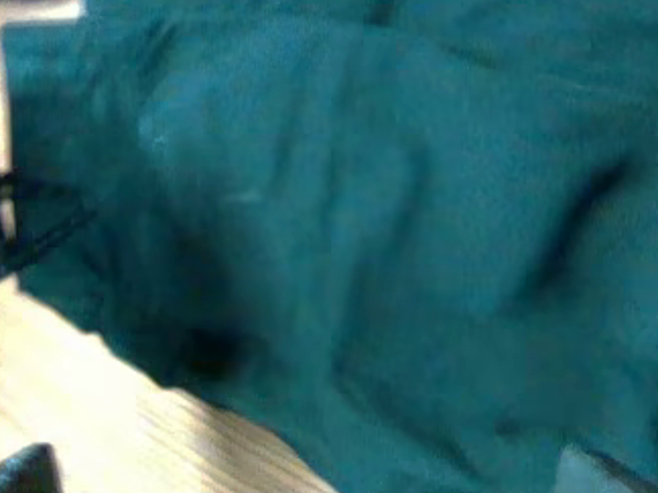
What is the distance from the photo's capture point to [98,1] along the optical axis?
17.92 inches

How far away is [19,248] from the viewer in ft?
1.218

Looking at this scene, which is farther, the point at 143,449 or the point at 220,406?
the point at 143,449

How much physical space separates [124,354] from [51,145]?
5.66 inches

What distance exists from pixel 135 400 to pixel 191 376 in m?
0.081

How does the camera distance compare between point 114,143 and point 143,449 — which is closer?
point 114,143

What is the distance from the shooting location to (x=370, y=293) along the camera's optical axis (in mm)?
329

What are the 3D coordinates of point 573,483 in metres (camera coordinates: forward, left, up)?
(0.092, -0.034, -0.033)

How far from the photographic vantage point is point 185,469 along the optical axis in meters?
0.441

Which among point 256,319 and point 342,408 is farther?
point 256,319

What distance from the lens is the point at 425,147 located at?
30.6 cm

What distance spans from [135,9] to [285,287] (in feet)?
0.727

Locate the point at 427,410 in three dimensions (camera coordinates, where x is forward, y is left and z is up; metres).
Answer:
(0.314, -0.047, -0.078)

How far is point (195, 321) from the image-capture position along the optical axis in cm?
40.9

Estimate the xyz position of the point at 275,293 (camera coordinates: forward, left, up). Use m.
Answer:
(0.372, 0.030, -0.026)

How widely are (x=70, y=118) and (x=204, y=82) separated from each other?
9.8cm

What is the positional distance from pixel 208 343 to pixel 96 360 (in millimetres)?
143

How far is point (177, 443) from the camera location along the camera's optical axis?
1.461ft

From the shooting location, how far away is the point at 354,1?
1.156ft

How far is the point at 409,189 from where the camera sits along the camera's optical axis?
31.2 cm

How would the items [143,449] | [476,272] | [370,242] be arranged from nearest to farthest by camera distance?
[476,272]
[370,242]
[143,449]

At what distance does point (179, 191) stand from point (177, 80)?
6.8 centimetres

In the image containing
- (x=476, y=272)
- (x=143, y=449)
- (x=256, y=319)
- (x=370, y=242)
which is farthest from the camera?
(x=143, y=449)
